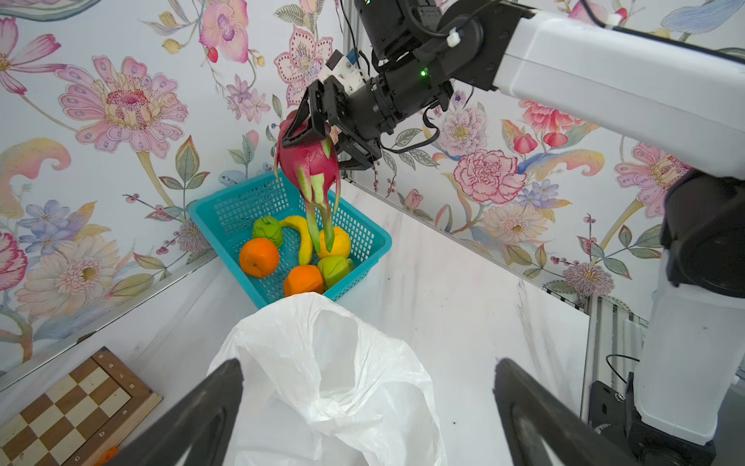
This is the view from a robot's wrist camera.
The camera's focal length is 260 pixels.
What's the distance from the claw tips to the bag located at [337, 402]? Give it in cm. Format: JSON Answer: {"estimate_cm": 22.8}
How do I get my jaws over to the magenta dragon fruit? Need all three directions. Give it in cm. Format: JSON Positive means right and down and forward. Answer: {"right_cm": -7.6, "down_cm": -0.1, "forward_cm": 28.8}
